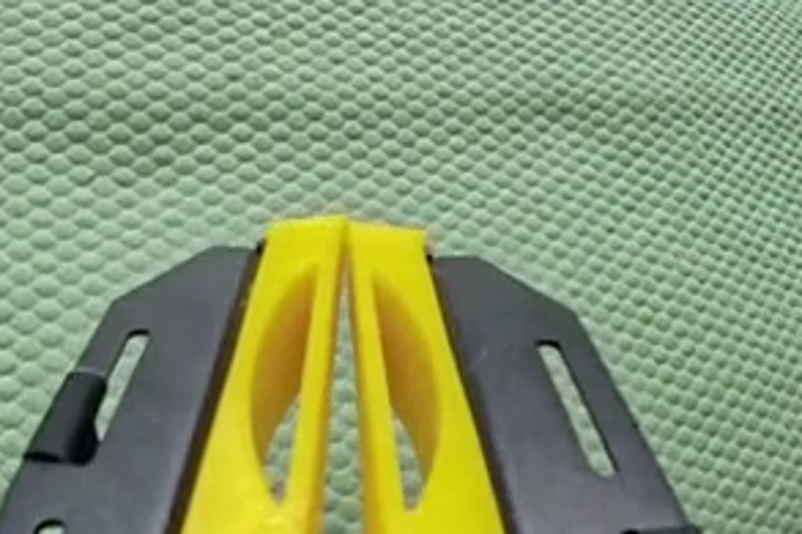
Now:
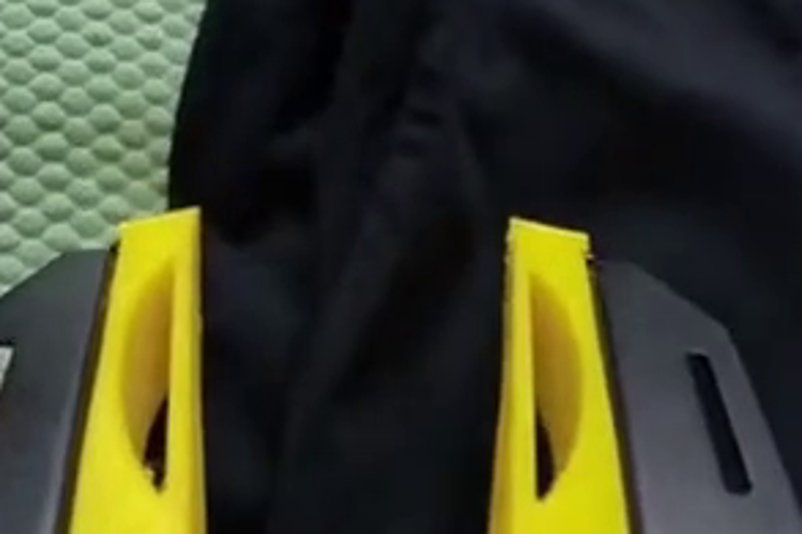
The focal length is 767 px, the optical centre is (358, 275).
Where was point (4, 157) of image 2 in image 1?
out of view
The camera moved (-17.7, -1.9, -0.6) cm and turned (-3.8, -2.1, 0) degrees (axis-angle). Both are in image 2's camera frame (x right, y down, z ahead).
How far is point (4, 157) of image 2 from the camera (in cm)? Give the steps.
Same point in image 1: out of view, so can't triangulate
Estimated depth ~ 17.3 cm
